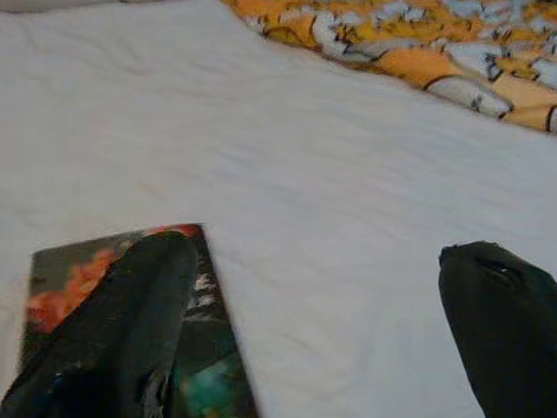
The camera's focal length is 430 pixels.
What distance separates the spot at column 277, row 267 from the camera? In centimetres, please. Just the number.
37.4
What distance separates the spot at column 491, row 232 from the camera? In centimetres, please. Just the number.
43.6
What distance separates the spot at column 390, row 72 from the camera? In centimetres, please. Just the number.
73.8
What distance separates the spot at column 84, row 73 from the camera? In centimetres, please. Just the number.
69.0
What distance separates the spot at column 310, row 171 from the camera? In centimetres, please. Just the number.
50.2
What distance separates the spot at column 386, row 134 from the camera? In centimetres, please. Just the number.
58.5
I'd like the distance from the camera to the spot at column 6, row 15. In centimetres, please. Just the number.
89.0
Distance between the spot at column 390, row 72 and the spot at column 6, row 15 please
In centimetres, please. Just the number.
78.7
